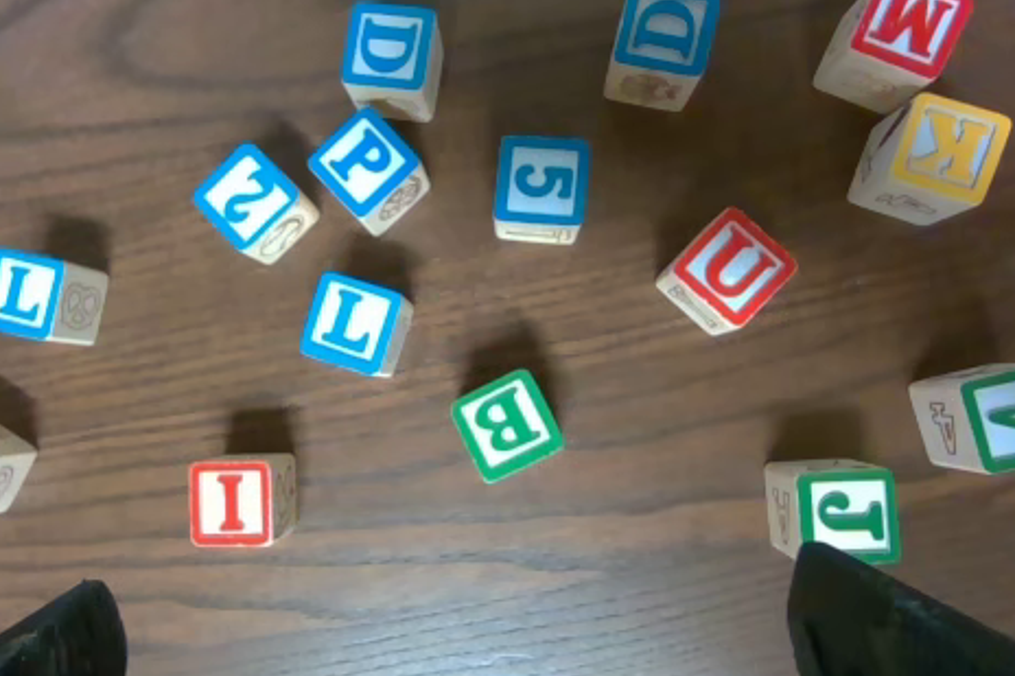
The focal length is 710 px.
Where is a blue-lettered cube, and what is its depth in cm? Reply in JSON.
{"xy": [364, 162], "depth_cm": 24.9}
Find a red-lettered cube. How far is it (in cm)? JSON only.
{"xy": [733, 270], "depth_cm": 23.3}
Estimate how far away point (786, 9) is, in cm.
26.4
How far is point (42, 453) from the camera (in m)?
0.292
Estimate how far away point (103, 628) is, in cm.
9.3
